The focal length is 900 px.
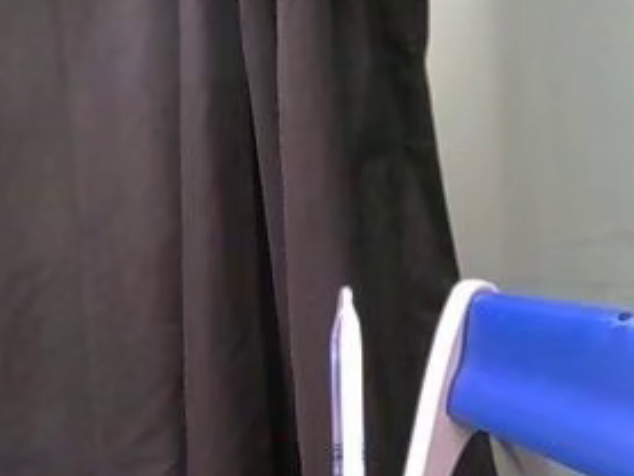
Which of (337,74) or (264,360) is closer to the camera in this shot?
(337,74)

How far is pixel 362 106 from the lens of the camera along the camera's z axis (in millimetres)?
969

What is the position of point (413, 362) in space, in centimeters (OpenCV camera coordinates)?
(10.6, 13.9, 99.5)

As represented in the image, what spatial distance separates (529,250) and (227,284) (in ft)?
1.30

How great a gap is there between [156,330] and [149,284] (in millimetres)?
57

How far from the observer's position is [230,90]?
3.343ft

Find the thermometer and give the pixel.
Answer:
(346, 470)

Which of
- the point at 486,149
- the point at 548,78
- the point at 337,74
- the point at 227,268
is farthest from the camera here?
the point at 486,149

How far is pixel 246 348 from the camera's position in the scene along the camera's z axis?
101.0 centimetres

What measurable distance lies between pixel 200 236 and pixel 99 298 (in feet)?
0.67

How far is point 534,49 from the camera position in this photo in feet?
3.63

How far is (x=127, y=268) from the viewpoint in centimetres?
111.7

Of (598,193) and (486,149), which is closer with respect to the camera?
(598,193)

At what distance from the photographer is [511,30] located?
45.49 inches

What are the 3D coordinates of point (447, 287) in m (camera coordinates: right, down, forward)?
(0.147, 0.057, 1.027)

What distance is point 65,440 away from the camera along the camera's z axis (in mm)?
1156

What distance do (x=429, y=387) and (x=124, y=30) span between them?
0.78 metres

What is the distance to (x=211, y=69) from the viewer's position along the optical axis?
101.8cm
